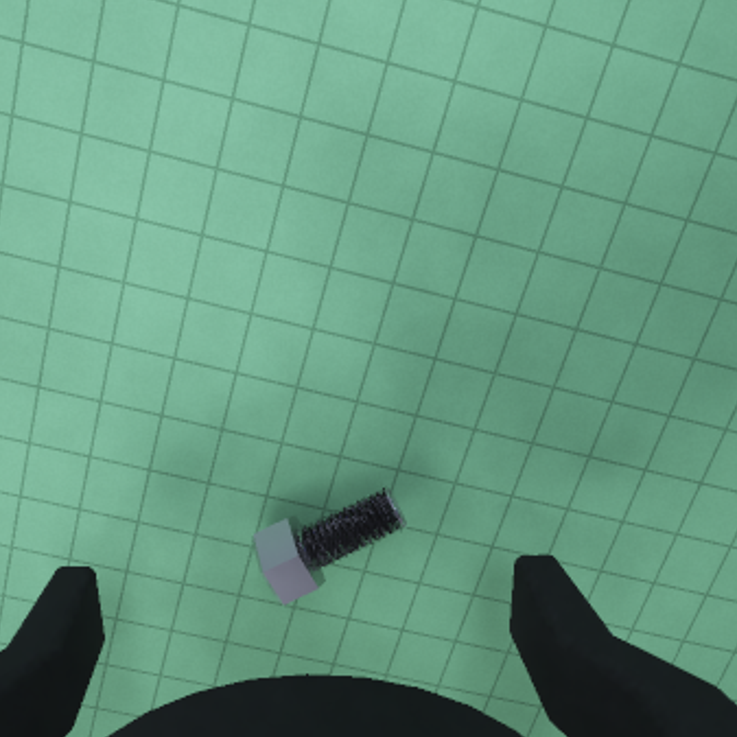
lens-to-bolt at column 322, row 543 distance - 17.0 cm
further back: the point at column 27, row 399 or the point at column 180, row 602 - the point at column 180, row 602
estimated depth of the point at column 375, row 547 - 18.9 cm
